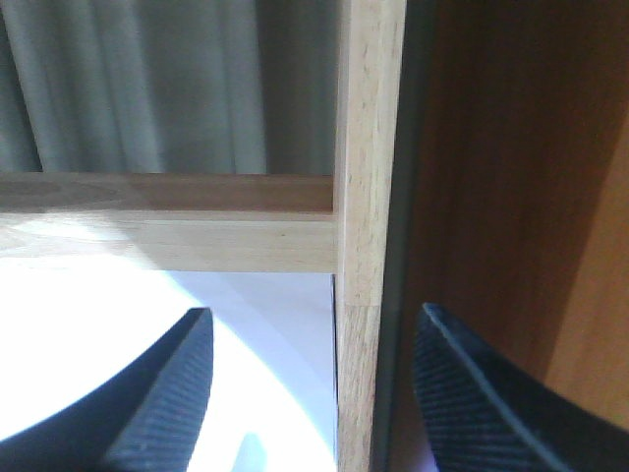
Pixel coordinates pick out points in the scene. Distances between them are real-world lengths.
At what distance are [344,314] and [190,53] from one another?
1.599ft

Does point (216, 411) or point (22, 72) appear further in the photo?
point (22, 72)

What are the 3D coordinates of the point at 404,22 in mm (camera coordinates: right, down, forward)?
(24, -53, 131)

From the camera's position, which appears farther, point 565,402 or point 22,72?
point 22,72

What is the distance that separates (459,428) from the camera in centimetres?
8.8

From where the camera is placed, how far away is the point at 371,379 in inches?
7.69

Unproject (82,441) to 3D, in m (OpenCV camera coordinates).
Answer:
(-0.031, 0.030, 0.066)

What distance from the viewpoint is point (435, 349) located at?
0.103m

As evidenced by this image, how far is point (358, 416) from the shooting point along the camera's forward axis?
8.18 inches

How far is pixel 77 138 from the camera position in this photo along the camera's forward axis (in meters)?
0.611

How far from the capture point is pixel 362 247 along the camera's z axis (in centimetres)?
16.8

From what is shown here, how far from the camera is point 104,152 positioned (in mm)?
628

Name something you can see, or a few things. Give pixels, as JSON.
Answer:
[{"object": "paper", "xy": [276, 315]}]

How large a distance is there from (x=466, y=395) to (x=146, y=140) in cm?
60.5

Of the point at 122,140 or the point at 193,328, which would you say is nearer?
the point at 193,328

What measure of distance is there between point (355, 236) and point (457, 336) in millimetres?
74

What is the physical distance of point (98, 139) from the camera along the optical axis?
2.011ft

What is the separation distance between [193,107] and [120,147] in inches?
4.32
